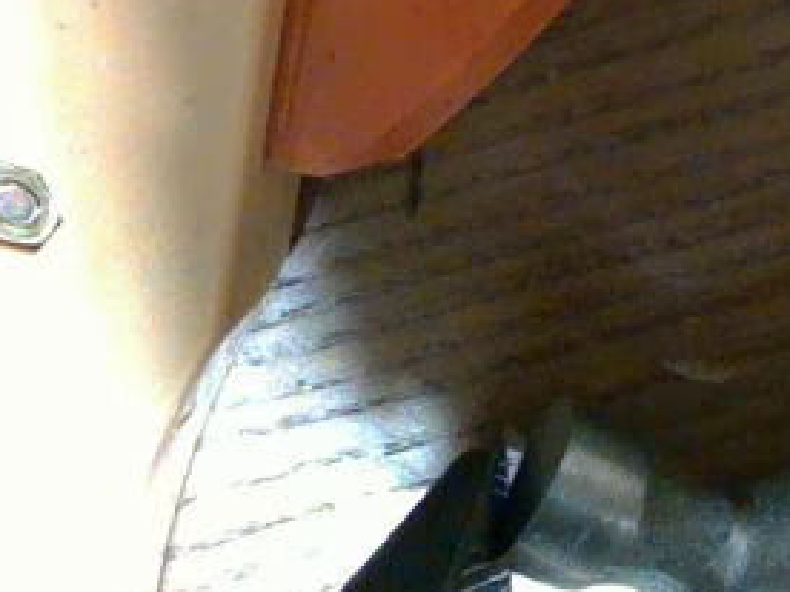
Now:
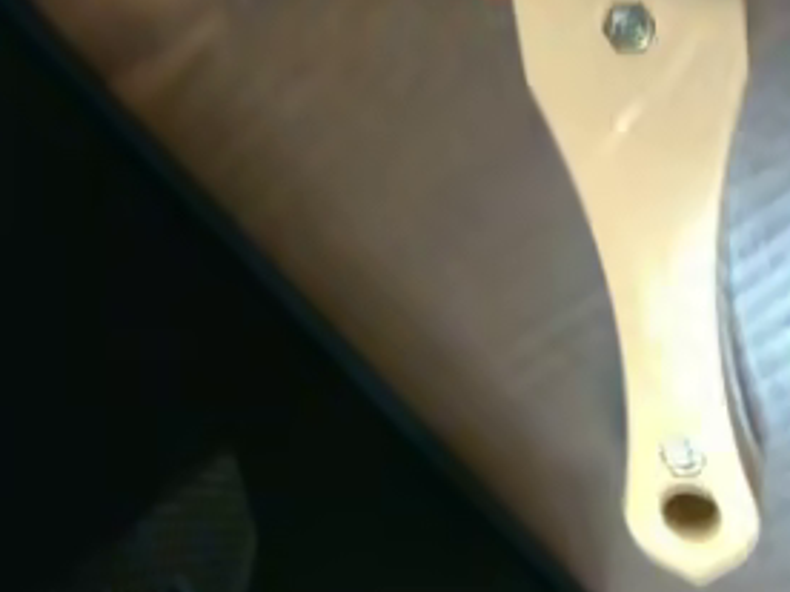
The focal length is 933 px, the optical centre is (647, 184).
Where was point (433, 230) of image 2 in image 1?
out of view
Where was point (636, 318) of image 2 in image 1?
out of view
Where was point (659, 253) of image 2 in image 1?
out of view
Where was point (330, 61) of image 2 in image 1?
out of view
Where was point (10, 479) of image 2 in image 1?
out of view
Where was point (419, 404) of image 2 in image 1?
out of view
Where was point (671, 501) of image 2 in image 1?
out of view
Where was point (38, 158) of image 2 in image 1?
out of view
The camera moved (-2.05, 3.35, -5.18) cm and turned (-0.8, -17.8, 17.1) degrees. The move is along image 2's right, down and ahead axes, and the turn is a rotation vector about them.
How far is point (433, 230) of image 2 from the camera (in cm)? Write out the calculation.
Match in image 1: out of view, so can't triangulate
Estimated depth ≈ 17.2 cm
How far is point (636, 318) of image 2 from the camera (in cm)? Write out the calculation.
Match in image 1: out of view, so can't triangulate
Estimated depth ≈ 15.3 cm
